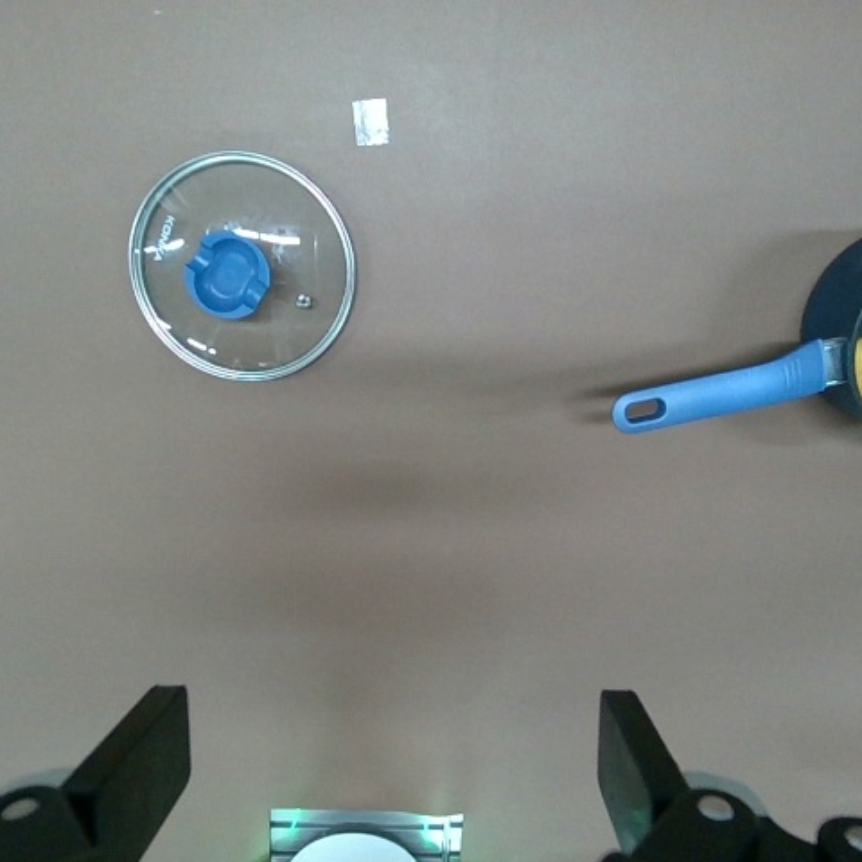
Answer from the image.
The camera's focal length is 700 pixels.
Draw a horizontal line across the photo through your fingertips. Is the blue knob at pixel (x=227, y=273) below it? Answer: no
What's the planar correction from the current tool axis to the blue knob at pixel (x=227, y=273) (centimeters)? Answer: left by 14.2 and up by 15.0
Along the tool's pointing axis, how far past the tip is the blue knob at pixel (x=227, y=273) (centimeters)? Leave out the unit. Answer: 34.2
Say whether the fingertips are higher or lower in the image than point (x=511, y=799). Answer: higher
